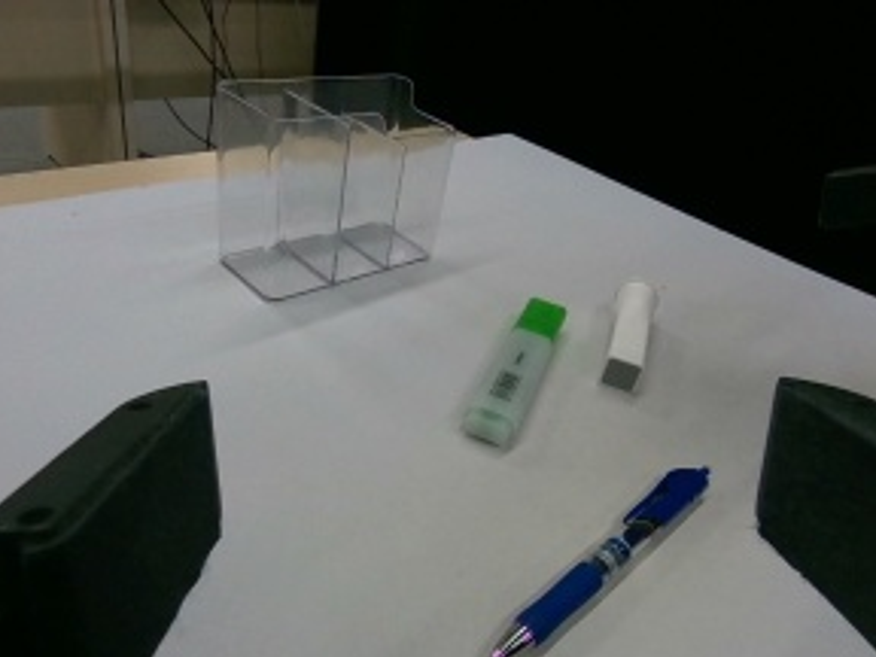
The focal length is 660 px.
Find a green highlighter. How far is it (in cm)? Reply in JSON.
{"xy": [515, 372], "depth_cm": 32.4}
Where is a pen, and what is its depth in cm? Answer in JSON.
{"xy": [682, 485], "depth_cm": 28.5}
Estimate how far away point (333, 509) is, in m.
0.254
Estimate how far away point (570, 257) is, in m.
0.481
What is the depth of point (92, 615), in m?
0.064
